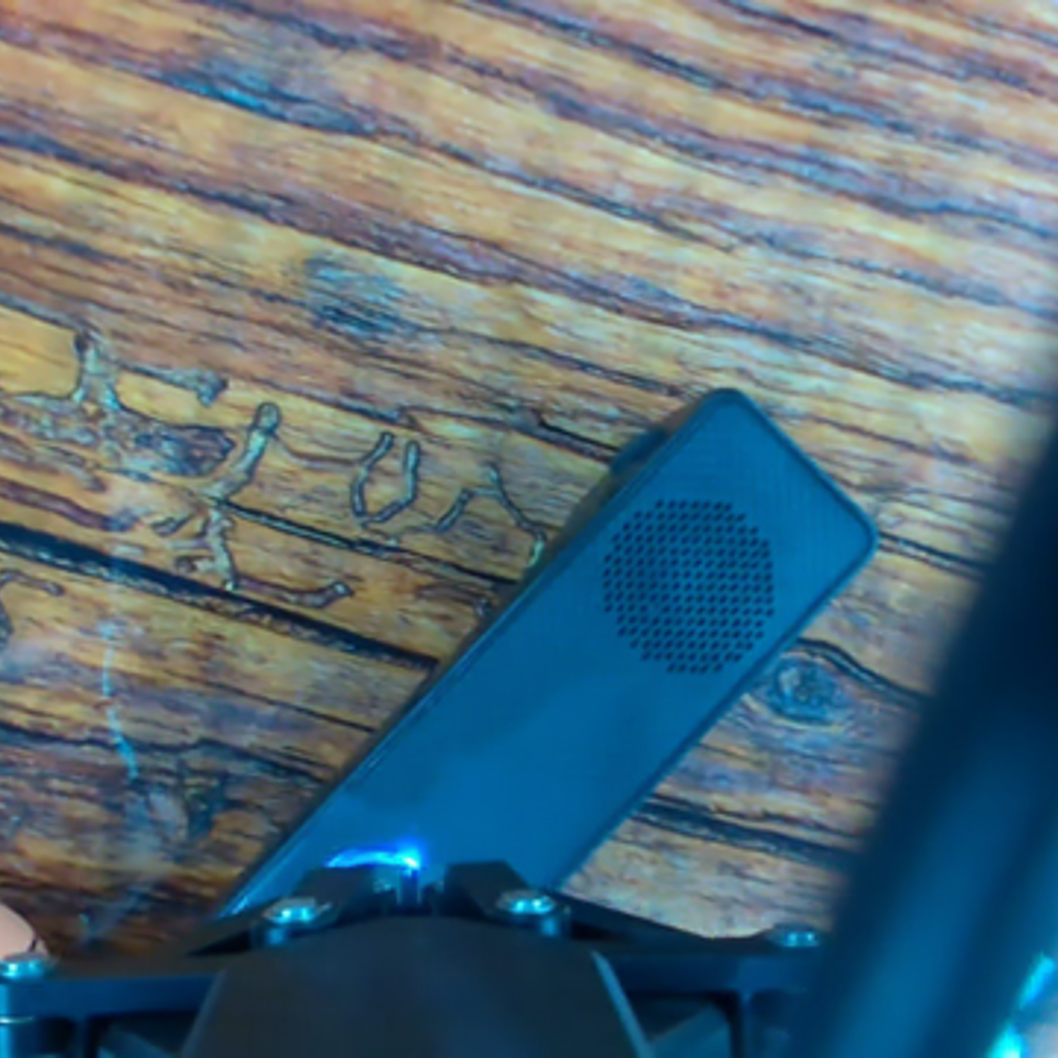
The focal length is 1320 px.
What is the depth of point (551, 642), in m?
0.328
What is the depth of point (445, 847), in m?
0.330
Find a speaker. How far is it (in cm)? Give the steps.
Pixel: (712, 545)
Endpoints: (471, 639), (640, 798)
Span in the image = √((640 − 471)² + (798 − 639)²) = 232 px
True span ≈ 5.9 cm
Distance from the camera = focal length × true span / span in the image = 1320 × 5.9 / 232 = 33.6 cm
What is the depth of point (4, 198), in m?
0.348
